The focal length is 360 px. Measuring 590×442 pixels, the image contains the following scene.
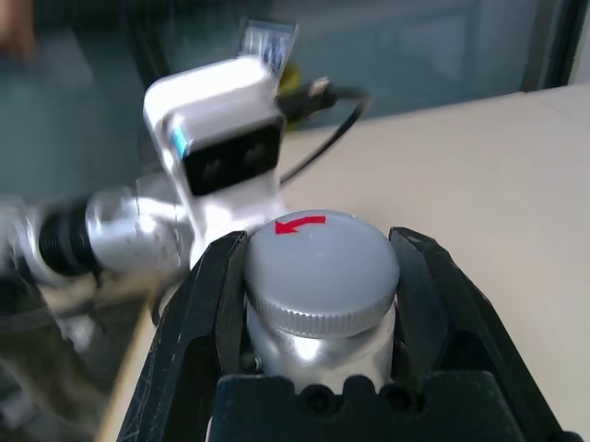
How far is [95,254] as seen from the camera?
25.4 cm

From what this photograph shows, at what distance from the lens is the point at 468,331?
0.075m

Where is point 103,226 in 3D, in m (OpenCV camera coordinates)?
(-0.127, 0.005, 0.247)

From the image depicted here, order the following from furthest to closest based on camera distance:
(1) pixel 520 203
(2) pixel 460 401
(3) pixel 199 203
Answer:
(1) pixel 520 203 → (3) pixel 199 203 → (2) pixel 460 401

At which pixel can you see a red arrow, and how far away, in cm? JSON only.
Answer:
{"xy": [296, 223], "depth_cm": 12.7}

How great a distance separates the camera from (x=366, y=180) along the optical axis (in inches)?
20.18

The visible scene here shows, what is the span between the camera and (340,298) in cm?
9.9

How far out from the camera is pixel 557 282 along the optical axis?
302mm

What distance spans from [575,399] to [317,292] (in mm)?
235

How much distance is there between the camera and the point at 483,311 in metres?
0.080

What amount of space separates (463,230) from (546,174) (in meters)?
0.158

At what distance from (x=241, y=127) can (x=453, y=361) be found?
4.48 inches

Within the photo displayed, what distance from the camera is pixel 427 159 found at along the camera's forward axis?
0.528m

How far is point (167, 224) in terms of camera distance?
23.9cm

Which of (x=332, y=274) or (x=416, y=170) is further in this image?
(x=416, y=170)

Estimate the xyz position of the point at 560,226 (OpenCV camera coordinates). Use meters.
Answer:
(0.273, 0.007, 0.356)

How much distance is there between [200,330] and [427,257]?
62 mm

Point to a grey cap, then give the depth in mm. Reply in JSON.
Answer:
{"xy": [323, 266], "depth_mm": 109}

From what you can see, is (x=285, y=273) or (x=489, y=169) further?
(x=489, y=169)
